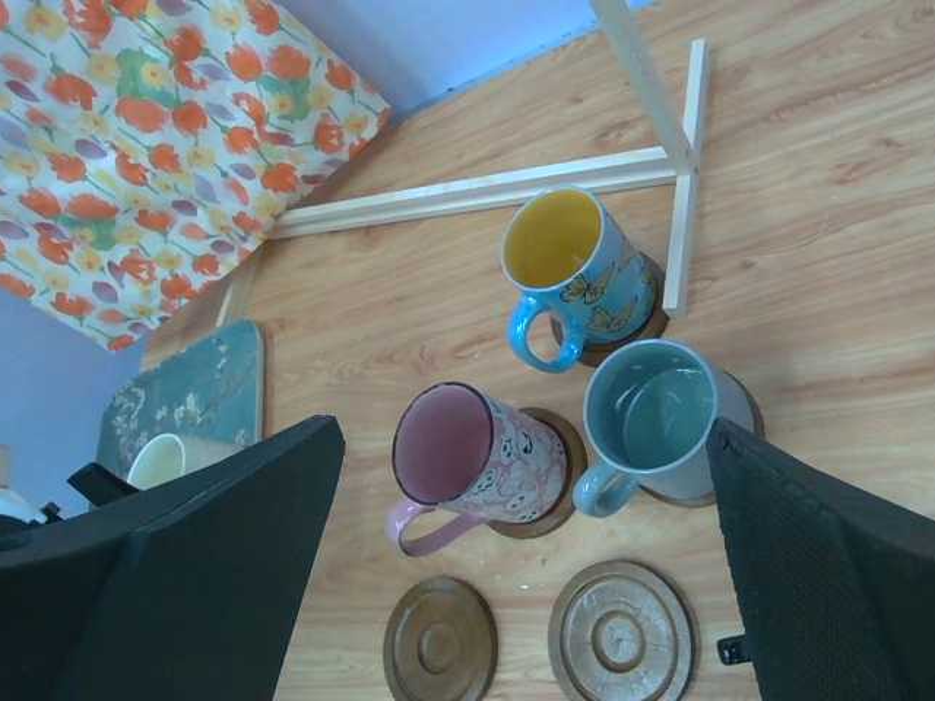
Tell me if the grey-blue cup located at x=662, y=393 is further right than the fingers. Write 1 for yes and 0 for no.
1

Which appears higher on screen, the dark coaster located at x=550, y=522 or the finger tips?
the finger tips

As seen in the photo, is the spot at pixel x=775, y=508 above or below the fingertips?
below

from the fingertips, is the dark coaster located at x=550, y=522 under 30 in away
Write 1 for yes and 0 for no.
1

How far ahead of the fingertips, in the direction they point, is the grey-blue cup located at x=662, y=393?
20.4 cm

